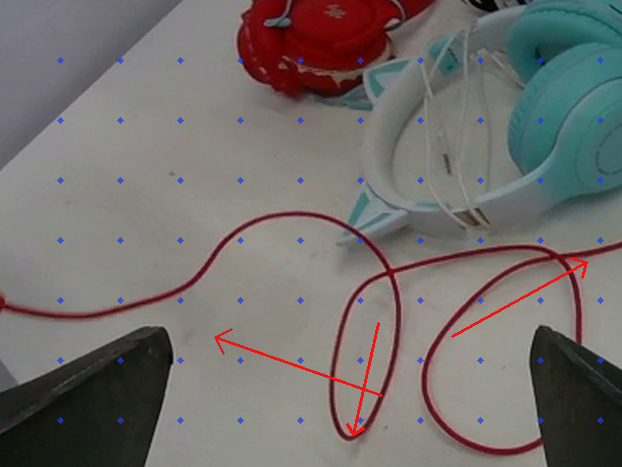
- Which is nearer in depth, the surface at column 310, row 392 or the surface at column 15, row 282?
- The surface at column 310, row 392 is closer.
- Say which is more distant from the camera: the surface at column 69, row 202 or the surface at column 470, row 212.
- Farther: the surface at column 69, row 202
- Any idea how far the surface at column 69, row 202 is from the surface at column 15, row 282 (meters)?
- roughly 0.091m
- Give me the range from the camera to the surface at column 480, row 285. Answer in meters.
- It's 0.374m away.
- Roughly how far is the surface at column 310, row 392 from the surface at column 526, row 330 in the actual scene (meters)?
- The distance is about 0.132m.
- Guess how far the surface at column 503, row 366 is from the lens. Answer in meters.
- Looks like 0.336m.
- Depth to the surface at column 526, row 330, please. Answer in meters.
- It's roughly 0.343m from the lens.
